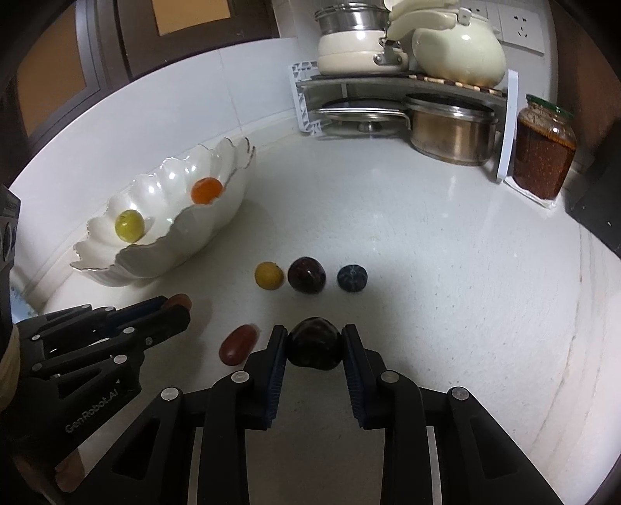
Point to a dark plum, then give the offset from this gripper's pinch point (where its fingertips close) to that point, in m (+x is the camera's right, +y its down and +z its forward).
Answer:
(314, 342), offset (-0.001, -0.002, -0.022)

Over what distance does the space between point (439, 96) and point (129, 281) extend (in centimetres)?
46.9

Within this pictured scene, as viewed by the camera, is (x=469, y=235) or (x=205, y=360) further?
(x=469, y=235)

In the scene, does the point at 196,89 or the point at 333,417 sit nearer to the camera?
the point at 333,417

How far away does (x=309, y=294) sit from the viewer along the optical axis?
0.181 metres

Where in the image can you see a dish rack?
(388, 84)

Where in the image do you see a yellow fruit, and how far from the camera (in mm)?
(268, 276), 181 mm

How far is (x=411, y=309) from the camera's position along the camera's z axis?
157 millimetres

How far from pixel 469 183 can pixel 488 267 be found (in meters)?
0.159

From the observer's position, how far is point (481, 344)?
0.415 ft

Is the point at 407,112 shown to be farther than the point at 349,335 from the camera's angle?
Yes

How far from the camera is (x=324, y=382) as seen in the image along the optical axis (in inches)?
5.23

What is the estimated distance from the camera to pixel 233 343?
146 mm

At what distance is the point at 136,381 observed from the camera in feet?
0.240

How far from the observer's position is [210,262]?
0.226 meters

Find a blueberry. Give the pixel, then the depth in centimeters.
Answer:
(352,277), 17.1 centimeters

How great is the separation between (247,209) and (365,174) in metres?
0.163

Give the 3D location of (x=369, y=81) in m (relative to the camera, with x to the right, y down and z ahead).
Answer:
(0.084, -0.283, 0.278)

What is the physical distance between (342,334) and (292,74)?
1.547 ft

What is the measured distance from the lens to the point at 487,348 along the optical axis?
0.404 ft

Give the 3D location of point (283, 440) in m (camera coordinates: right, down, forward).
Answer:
(-0.018, 0.099, 0.110)
